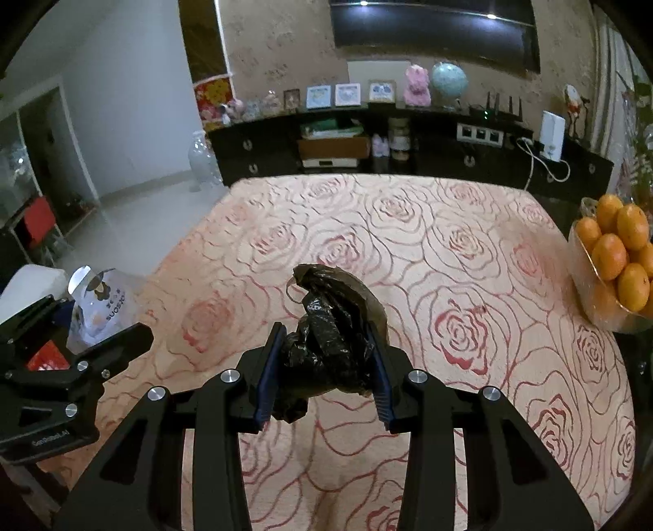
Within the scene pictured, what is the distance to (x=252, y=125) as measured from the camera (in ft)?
3.66

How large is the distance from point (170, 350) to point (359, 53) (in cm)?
163.3

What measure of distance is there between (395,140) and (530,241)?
3.673 feet

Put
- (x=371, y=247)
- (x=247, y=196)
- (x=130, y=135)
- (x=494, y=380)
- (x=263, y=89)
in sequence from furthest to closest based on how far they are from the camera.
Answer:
1. (x=130, y=135)
2. (x=263, y=89)
3. (x=247, y=196)
4. (x=371, y=247)
5. (x=494, y=380)

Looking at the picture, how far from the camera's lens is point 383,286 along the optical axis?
0.26 m

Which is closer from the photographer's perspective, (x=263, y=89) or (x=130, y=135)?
(x=263, y=89)

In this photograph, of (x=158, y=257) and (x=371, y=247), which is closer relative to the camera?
(x=371, y=247)

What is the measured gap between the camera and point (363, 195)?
40.8 cm

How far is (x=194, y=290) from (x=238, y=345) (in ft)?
0.37

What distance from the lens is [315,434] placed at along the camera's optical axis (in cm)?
15.8

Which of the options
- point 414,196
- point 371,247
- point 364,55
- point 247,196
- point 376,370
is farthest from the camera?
point 364,55

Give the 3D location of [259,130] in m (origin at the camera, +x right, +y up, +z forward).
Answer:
(-0.335, 0.714, 1.135)

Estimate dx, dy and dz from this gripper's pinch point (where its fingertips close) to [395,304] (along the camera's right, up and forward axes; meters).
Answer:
(0.069, 0.001, 0.110)

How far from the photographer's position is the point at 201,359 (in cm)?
21.4

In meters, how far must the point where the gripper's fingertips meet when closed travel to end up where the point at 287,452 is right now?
0.10

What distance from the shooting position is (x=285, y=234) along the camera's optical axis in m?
0.35

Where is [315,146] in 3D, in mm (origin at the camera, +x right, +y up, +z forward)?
(-45, 631, 1187)

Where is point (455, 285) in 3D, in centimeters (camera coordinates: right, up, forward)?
(14.1, -1.7, 24.6)

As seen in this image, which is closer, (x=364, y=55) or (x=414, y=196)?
(x=414, y=196)

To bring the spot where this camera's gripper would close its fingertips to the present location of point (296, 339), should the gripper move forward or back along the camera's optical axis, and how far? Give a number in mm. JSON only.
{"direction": "back", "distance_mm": 26}

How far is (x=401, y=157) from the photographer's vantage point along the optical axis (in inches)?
49.20

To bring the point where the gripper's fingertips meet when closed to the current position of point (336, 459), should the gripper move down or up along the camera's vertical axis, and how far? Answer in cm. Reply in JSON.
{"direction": "down", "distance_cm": 9.9}

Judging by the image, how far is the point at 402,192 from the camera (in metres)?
0.40

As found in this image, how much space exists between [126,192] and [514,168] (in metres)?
3.49

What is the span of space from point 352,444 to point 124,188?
3.31 meters

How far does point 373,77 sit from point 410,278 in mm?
1454

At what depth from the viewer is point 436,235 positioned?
310 millimetres
